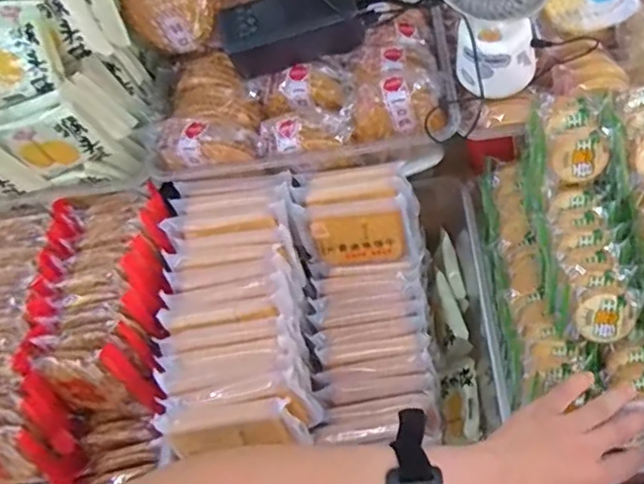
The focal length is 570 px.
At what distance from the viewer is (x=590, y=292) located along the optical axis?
0.442 m

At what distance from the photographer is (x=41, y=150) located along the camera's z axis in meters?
0.552

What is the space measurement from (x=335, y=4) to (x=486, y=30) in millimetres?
150

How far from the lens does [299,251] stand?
60.6 centimetres

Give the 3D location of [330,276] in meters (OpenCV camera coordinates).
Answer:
(0.014, 0.033, 0.588)

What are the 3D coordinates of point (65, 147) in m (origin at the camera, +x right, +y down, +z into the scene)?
(-0.218, -0.087, 0.555)

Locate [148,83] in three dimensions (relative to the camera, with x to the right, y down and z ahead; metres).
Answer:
(-0.170, -0.165, 0.622)

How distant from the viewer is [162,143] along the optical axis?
0.569 meters

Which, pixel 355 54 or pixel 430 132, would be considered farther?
pixel 355 54

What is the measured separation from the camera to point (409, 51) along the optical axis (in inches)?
21.91

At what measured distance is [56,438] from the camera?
570mm

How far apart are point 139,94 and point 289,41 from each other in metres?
0.170

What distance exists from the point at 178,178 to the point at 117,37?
0.482 ft

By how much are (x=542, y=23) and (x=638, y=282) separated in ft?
0.906

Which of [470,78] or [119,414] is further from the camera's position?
[119,414]

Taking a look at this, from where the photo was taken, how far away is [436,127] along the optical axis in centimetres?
52.5

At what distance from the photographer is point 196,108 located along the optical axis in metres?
0.579

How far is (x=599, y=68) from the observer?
1.669 feet

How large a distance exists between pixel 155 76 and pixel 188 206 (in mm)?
153

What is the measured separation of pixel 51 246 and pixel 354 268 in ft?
0.915
